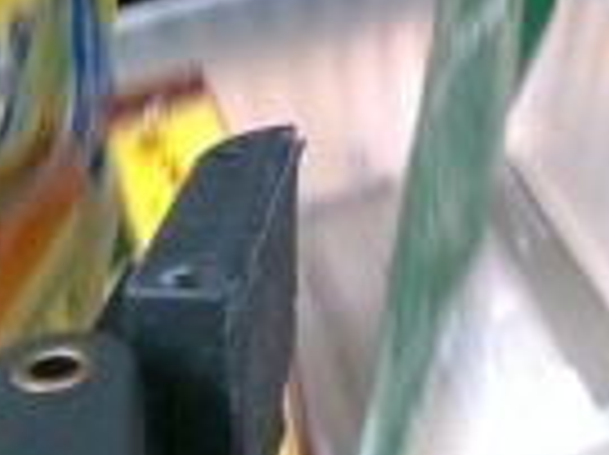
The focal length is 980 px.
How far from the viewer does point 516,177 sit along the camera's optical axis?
0.344 meters

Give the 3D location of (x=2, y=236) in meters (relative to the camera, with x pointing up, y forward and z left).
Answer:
(-0.001, 0.200, 0.059)

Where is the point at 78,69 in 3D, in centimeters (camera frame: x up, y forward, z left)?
(3.4, 21.2, 4.8)

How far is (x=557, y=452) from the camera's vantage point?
24.1cm

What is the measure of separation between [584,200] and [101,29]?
0.586 ft

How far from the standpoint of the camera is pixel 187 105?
0.203 meters

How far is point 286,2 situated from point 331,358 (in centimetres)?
11.1

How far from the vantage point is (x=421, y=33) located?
0.314 m

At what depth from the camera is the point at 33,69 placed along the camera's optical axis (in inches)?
7.36

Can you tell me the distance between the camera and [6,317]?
209 mm

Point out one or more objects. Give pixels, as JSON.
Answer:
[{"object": "clear bin", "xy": [593, 74]}, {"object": "green pouch", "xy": [475, 42]}]

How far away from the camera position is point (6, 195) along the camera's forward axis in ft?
0.643

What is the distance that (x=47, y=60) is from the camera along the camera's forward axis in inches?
7.61
